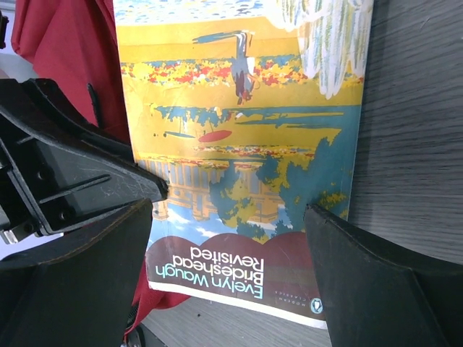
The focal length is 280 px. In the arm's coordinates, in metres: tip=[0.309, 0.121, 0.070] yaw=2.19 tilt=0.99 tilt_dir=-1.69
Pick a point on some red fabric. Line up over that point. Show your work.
Red fabric: at (65, 36)
Where the gripper would land: (239, 203)
Gap right in the picture ≈ -0.273 m
Gap up in the picture ≈ 0.117 m
Picture right, in the arm's axes = (cos(yaw), sin(yaw)) = (cos(2.19), sin(2.19)) = (-0.580, 0.814)
Picture up, in the arm's axes = (-sin(yaw), cos(yaw)) = (-0.814, -0.580)
Move = gap right × picture right + gap up × picture up = -0.273 × (-0.580, 0.814) + 0.117 × (-0.814, -0.580) = (0.063, -0.290) m
New position = tip + move = (0.309, 0.121) + (0.063, -0.290) = (0.372, -0.169) m
Length of the move = √(0.063² + (-0.290)²) = 0.297 m
Lined up before the move (within 0.02 m)? 0.297 ≥ 0.02, so no
